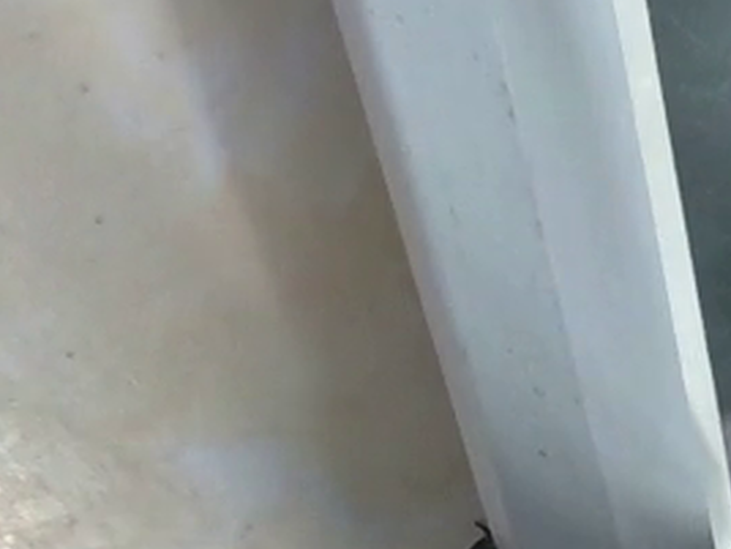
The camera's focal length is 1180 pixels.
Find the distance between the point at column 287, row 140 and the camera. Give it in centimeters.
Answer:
~13.1 centimeters.
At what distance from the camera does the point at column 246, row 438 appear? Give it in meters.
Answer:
~0.142 meters.
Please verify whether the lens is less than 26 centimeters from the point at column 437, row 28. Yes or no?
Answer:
Yes.
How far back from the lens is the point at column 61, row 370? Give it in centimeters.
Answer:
~13.7 centimeters.
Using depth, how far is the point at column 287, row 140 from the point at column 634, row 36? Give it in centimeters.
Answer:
~3.9 centimeters.
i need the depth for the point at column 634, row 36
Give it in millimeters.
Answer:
~128 millimeters.
